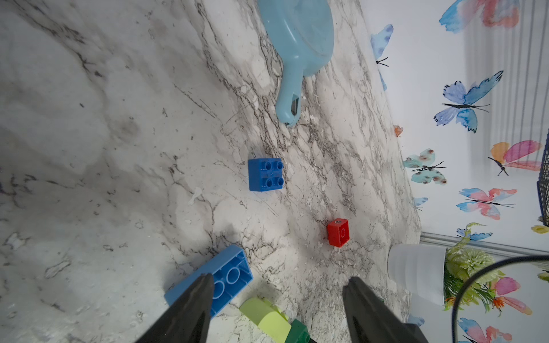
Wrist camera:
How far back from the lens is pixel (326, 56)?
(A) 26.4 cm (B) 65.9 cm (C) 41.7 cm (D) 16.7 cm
A
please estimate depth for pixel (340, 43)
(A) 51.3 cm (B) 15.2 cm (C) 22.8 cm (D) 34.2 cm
D
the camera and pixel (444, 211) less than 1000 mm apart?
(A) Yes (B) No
A
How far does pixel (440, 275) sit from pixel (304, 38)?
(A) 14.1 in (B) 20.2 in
B
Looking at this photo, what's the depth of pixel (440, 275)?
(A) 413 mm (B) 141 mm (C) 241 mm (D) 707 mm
A
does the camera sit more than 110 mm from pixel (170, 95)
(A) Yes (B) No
A
